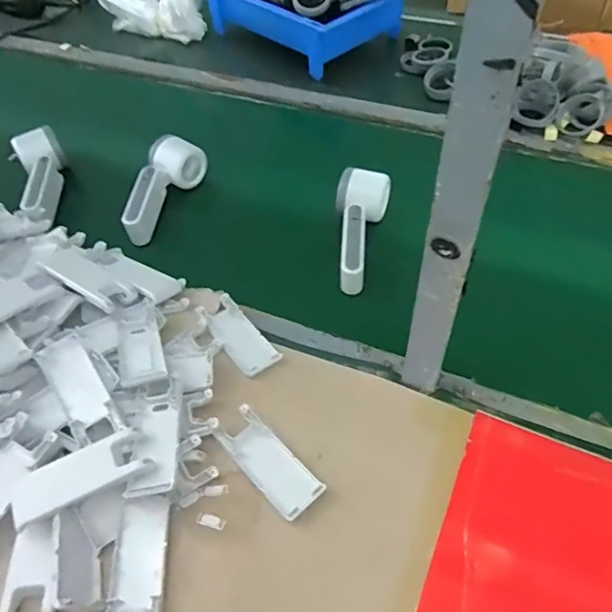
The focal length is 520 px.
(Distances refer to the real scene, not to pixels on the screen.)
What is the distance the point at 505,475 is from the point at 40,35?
113.1 cm

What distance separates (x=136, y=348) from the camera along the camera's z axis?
19.38 inches

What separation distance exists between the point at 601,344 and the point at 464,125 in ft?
1.719

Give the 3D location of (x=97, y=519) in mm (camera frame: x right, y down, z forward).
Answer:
(-161, 165, 404)

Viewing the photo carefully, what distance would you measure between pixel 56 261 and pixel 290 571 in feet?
1.302

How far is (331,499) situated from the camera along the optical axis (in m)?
0.424

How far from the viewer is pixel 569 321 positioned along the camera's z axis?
701 mm

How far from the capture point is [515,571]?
38.2cm

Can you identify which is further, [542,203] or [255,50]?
[255,50]

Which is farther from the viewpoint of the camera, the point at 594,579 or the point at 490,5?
the point at 594,579

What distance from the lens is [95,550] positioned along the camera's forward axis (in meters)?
0.400

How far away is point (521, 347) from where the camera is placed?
72.2cm

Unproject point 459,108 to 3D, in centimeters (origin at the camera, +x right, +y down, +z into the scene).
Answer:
(8.1, -10.3, 27.5)

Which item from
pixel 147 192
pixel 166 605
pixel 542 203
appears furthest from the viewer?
pixel 542 203

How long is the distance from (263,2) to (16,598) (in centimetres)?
87.3

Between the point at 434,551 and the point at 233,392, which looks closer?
the point at 434,551

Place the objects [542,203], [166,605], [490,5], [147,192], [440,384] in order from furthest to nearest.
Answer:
[542,203] > [147,192] > [440,384] > [166,605] > [490,5]

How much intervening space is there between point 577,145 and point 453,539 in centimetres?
57.2

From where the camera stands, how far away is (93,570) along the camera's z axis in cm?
39.0

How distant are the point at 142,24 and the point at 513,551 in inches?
40.85

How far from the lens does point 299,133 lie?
3.464ft

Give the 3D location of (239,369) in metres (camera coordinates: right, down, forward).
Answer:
(-0.061, 0.059, 0.487)

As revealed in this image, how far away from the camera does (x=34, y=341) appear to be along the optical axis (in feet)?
1.612
